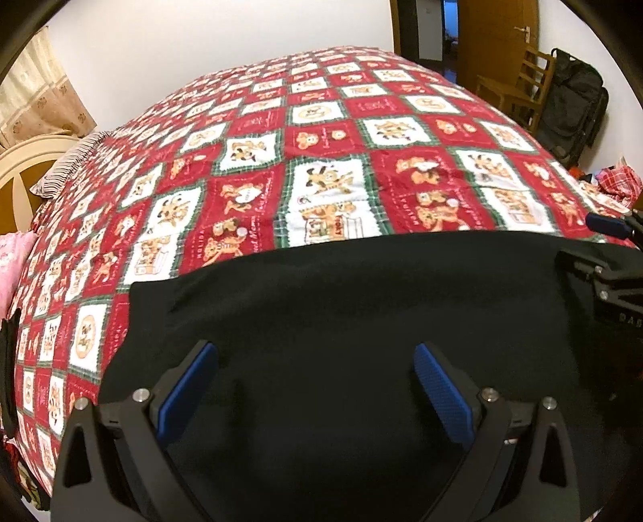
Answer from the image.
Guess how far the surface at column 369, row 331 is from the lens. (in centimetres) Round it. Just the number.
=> 14
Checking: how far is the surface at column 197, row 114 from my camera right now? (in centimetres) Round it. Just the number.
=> 48
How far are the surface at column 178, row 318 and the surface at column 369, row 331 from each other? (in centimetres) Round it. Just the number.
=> 14
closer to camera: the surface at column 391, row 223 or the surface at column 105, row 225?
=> surface at column 391, row 223
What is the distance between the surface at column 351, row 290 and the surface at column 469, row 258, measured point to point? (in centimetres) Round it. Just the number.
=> 9
